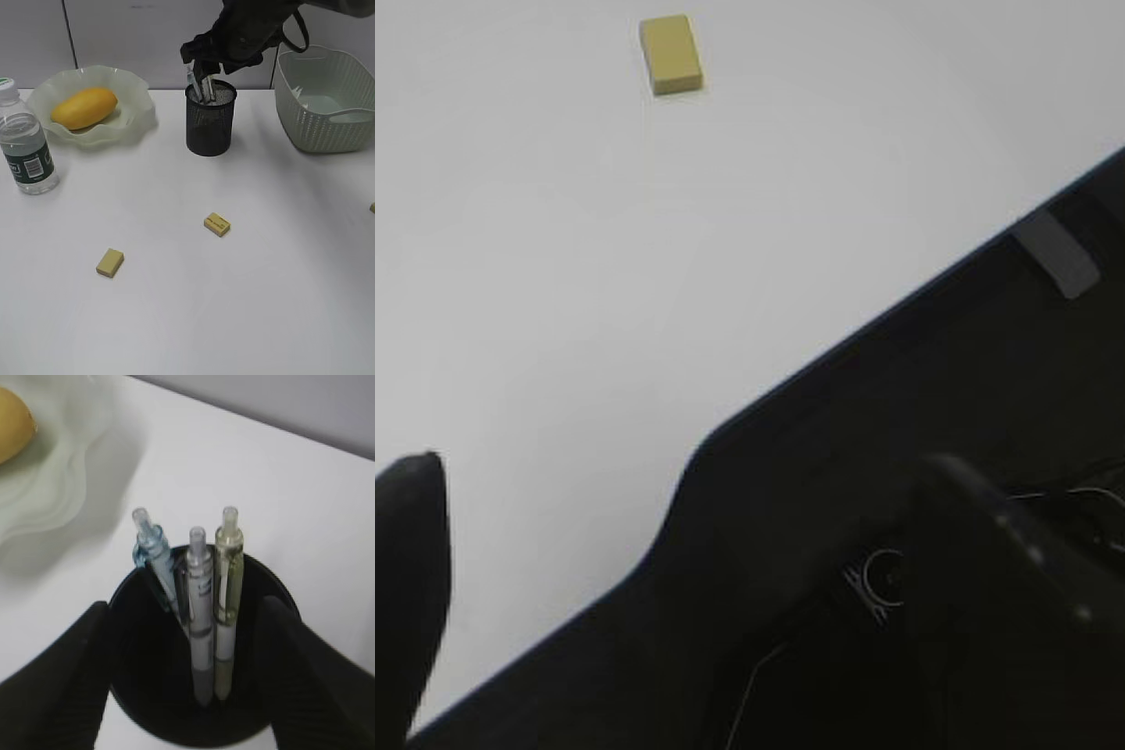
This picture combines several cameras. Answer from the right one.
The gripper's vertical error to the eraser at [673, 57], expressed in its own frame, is 3 centimetres up.
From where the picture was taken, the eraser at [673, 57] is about 38 centimetres away.
